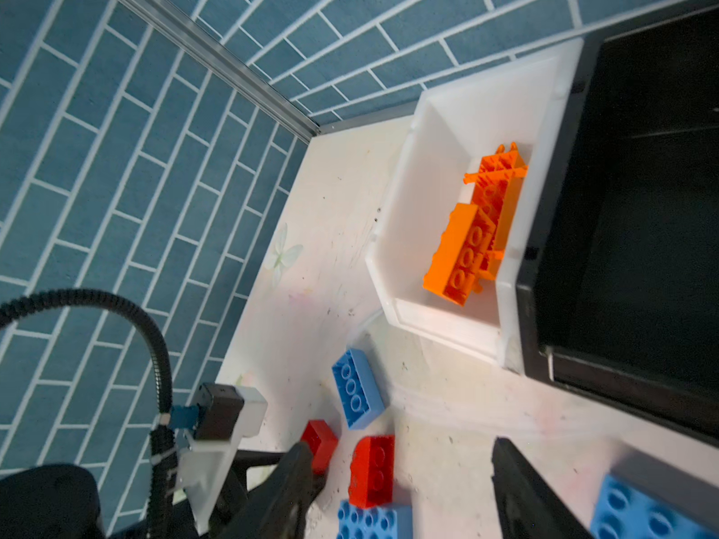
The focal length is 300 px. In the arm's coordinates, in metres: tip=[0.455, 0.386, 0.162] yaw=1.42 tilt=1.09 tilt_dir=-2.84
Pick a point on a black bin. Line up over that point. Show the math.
Black bin: pixel (704, 187)
Where the gripper would land: (539, 448)
Offset right in the picture ≈ 0.120 m
Offset up in the picture ≈ 0.128 m
Picture right, in the arm's axes = (cos(yaw), sin(yaw)) = (cos(1.42), sin(1.42)) = (0.150, 0.989)
Picture up, in the arm's axes = (-sin(yaw), cos(yaw)) = (-0.989, 0.150)
Move = offset right × picture right + offset up × picture up = 0.120 × (0.150, 0.989) + 0.128 × (-0.989, 0.150) = (-0.109, 0.138) m
Target = tip + move = (0.455, 0.386) + (-0.109, 0.138) = (0.346, 0.524) m
Distance to move = √((-0.109)² + 0.138²) = 0.176 m
Lined up to begin with (within 0.02 m)? 0.176 ≥ 0.02, so no
